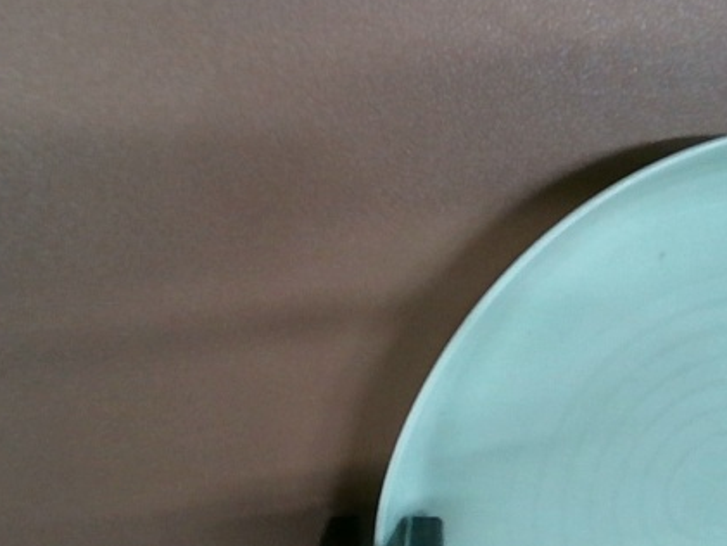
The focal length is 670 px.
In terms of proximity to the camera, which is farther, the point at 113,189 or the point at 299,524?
the point at 299,524

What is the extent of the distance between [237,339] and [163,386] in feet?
0.061

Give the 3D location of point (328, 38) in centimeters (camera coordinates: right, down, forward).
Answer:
(-0.6, -4.5, 13.2)

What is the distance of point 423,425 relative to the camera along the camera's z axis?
141 mm

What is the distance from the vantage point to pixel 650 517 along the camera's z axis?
0.506 feet

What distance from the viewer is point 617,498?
15.2 centimetres

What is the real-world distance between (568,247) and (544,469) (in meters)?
0.051

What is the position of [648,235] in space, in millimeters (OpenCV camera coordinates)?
(60, -8, 136)

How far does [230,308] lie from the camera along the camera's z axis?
5.59 inches

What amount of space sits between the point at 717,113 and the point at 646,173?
0.030 m

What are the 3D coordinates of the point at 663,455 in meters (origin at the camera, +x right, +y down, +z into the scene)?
(0.071, 0.043, 0.151)

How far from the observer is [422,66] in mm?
134

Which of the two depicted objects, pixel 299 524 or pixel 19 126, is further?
pixel 299 524

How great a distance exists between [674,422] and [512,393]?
4.2 cm

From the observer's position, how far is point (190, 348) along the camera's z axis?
0.143 meters

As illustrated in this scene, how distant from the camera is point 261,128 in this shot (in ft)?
0.441

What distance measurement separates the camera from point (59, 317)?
139 millimetres

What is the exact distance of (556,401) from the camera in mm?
144

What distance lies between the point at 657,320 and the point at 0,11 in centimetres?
14.1

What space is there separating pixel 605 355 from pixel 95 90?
0.115m

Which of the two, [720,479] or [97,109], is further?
[720,479]
